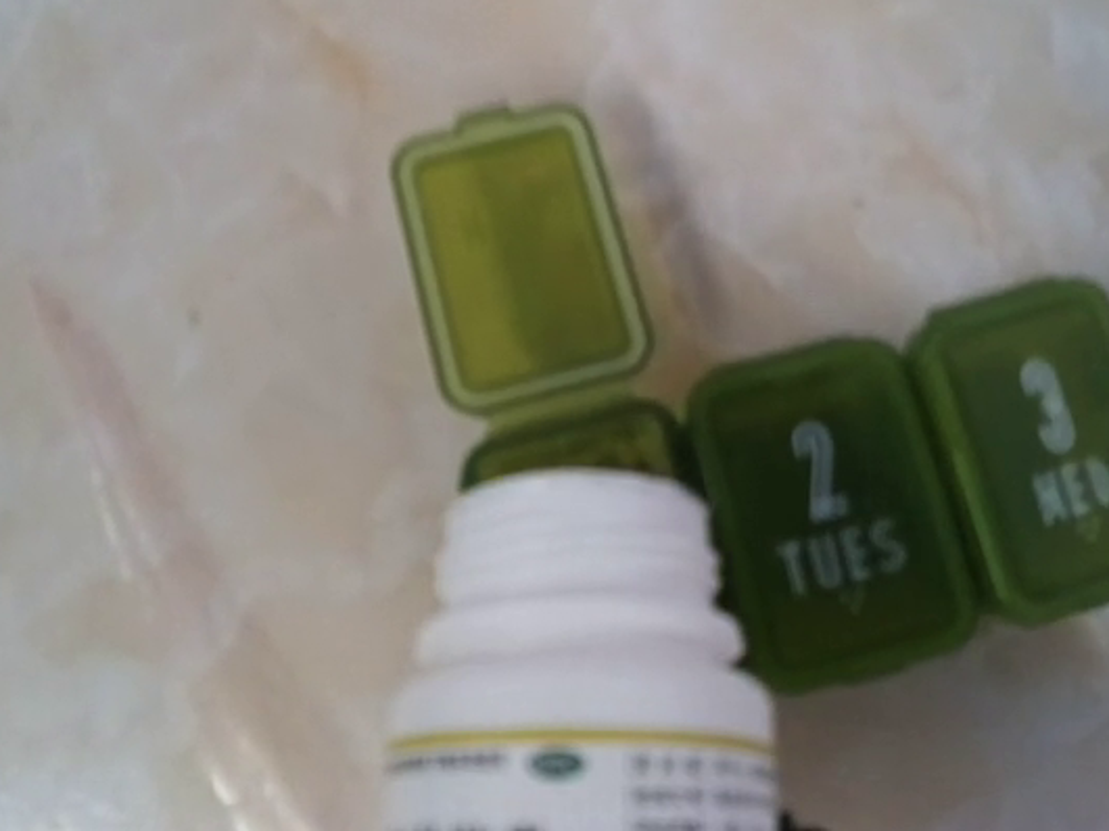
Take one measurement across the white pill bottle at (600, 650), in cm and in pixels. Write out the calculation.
Real size ≈ 2.7 cm
Edges: (418, 650), (740, 650)
Size in pixels = 740 − 418 = 322 px
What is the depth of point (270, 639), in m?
0.15
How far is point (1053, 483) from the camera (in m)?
0.12
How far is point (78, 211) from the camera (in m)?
0.17
